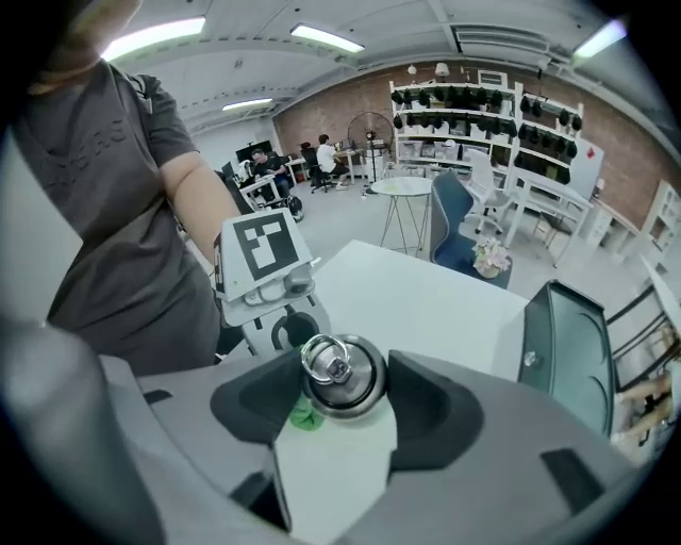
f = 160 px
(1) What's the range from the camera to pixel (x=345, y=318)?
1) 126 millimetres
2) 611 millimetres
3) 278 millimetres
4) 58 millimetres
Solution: 3
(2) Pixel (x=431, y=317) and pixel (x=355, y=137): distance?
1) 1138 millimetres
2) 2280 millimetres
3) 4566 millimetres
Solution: 3
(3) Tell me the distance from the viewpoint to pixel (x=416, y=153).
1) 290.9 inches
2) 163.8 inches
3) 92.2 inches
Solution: 3
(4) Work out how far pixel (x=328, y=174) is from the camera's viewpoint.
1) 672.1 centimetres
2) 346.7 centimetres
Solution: 2
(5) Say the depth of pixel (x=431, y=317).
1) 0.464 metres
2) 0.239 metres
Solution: 2
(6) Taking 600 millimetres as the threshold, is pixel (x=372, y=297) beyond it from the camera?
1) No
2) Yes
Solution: 1
